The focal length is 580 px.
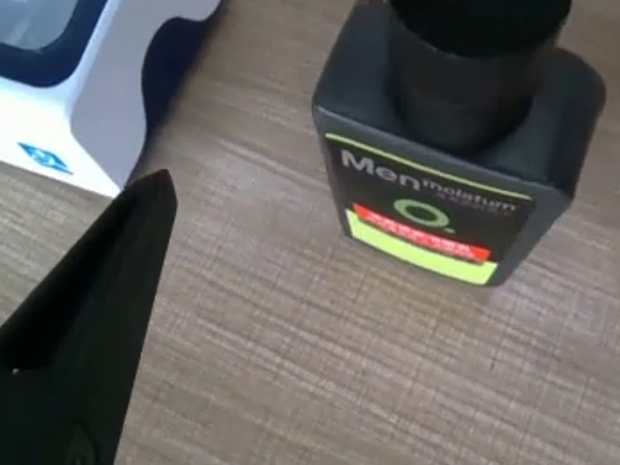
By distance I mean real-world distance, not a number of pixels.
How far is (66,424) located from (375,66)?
93 mm

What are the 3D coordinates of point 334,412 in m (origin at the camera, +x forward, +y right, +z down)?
(0.207, 0.009, 0.064)

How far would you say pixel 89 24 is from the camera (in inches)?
7.69

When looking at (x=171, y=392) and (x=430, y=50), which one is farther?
(x=171, y=392)

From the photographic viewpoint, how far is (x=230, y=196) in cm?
23.7

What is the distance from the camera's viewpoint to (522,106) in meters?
0.115

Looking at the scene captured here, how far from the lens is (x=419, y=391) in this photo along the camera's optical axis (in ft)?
0.675

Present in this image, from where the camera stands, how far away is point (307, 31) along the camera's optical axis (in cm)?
25.4

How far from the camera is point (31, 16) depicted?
0.666ft

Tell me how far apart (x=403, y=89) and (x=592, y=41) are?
0.171m

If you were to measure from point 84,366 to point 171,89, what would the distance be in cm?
17.6

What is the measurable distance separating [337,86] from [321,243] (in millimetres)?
106

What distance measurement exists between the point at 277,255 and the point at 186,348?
0.048 meters

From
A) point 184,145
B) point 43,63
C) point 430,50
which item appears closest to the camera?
point 430,50

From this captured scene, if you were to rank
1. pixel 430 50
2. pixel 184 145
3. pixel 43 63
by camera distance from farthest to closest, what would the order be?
1. pixel 184 145
2. pixel 43 63
3. pixel 430 50

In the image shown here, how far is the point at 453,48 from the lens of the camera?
0.320 ft

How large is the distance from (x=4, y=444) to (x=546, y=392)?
0.180 m

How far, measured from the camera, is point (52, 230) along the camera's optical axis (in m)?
0.243

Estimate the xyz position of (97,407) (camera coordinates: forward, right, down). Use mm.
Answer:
(83, -29, 24)

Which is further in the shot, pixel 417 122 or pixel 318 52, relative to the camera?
pixel 318 52

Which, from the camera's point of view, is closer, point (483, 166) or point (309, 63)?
point (483, 166)

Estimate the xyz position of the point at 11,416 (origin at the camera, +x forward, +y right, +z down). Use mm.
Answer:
(71, -35, 21)

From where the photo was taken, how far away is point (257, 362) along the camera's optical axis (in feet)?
0.709
